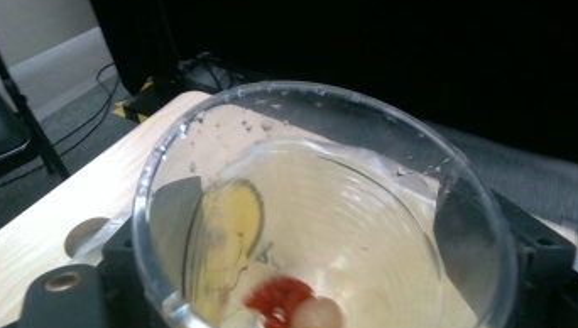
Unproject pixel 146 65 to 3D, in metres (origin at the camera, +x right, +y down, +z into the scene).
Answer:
(-0.593, -0.410, 1.529)

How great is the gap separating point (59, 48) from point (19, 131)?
0.968m

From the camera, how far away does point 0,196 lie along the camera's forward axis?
1264 mm

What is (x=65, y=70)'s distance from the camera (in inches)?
65.84

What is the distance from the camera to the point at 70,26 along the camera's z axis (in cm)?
166.3

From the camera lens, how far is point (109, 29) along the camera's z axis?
1.331 metres

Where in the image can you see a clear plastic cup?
[318,229]

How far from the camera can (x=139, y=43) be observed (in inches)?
57.01

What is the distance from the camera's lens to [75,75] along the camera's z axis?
67.72 inches

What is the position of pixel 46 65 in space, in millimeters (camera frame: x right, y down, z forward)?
(-1060, -432, 1596)

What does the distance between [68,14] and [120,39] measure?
466mm

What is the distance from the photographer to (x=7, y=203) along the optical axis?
4.075 feet

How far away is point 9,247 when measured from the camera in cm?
33.9
